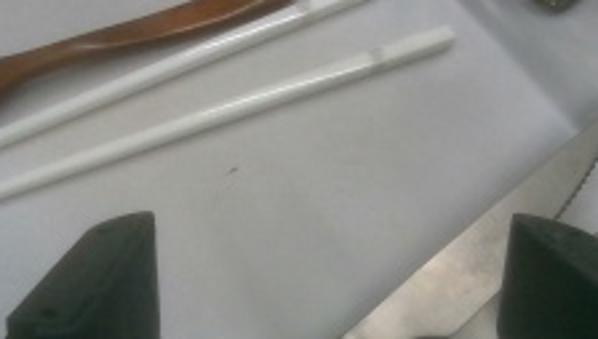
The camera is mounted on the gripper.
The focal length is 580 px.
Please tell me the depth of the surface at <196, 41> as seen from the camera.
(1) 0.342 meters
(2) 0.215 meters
(2) 0.215 meters
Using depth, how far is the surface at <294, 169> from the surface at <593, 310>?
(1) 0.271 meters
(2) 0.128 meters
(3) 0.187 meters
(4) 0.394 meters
(2) 0.128 meters
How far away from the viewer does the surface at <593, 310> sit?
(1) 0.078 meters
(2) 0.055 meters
(1) 0.078 meters
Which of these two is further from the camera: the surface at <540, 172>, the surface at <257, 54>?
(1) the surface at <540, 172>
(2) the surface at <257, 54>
(2) the surface at <257, 54>
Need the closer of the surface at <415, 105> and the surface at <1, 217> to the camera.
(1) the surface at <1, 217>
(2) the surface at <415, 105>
(1) the surface at <1, 217>
